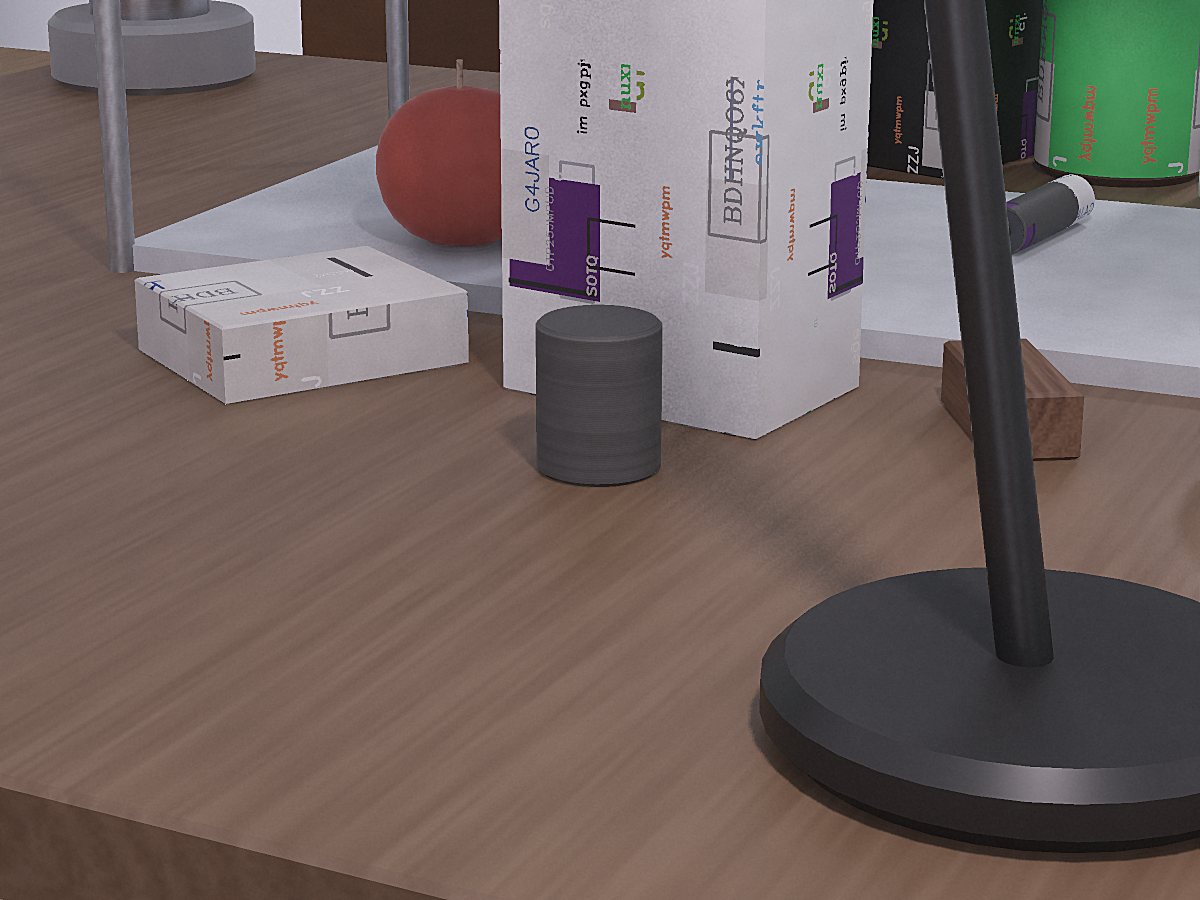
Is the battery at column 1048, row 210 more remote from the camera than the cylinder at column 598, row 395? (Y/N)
Y
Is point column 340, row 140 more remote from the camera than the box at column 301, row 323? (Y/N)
Y
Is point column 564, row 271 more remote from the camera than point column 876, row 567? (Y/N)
Y
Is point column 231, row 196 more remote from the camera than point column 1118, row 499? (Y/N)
Y
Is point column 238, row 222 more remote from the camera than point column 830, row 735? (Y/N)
Y
